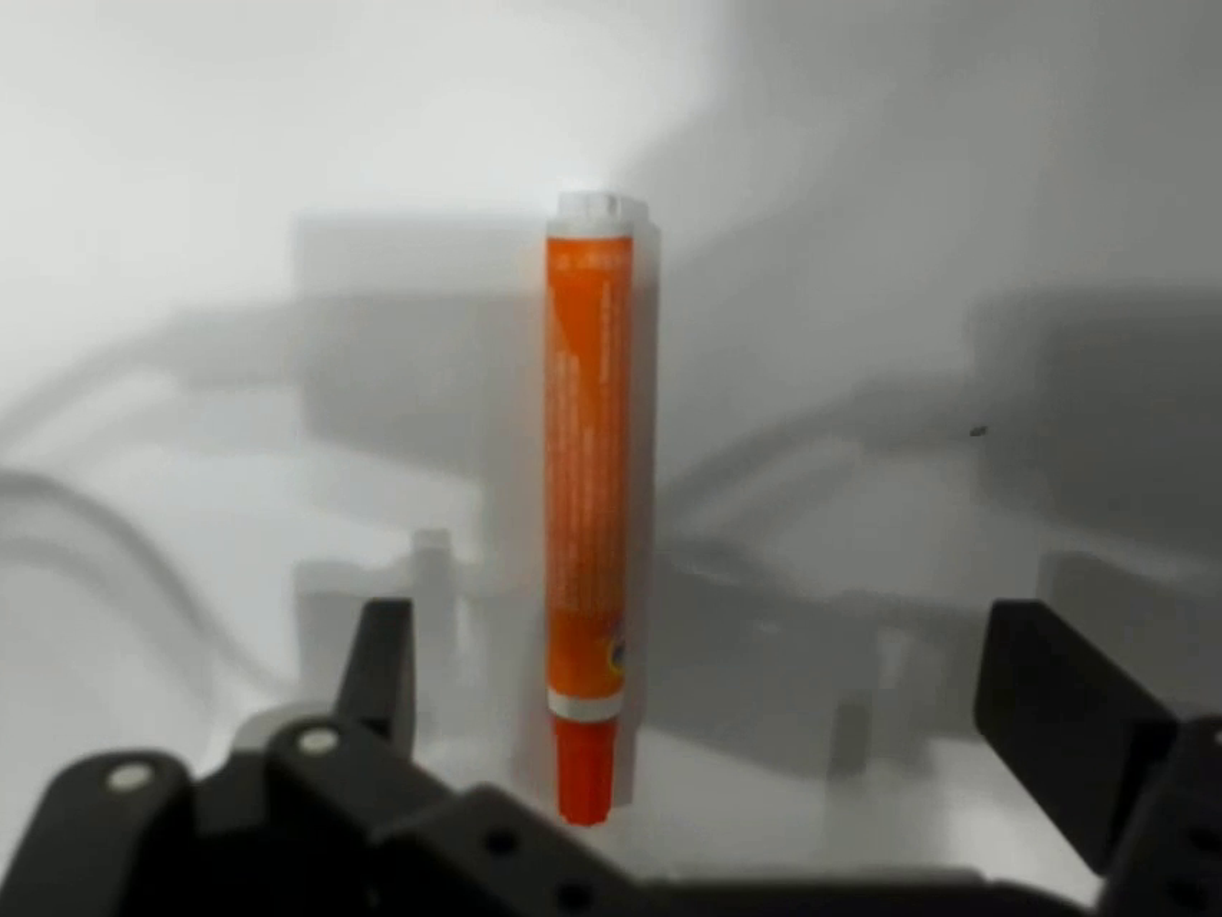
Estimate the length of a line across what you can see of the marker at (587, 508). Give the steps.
Physical size ≈ 1.5 cm
Endpoints: (545, 508), (624, 509)
Size in pixels = sqrt((624 - 545)^2 + (509 - 508)^2) = 79 px
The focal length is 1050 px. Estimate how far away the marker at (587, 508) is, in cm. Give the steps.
Distance from the camera = focal length * physical size / size in pixels = 1050 * 1.5 / 79 = 19.9 cm
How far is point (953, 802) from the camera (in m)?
0.24
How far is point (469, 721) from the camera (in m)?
0.23
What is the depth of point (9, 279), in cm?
20.2
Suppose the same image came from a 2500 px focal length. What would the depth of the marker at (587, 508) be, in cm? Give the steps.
Distance from the camera = focal length * physical size / size in pixels = 2500 * 1.5 / 79 = 47.5 cm
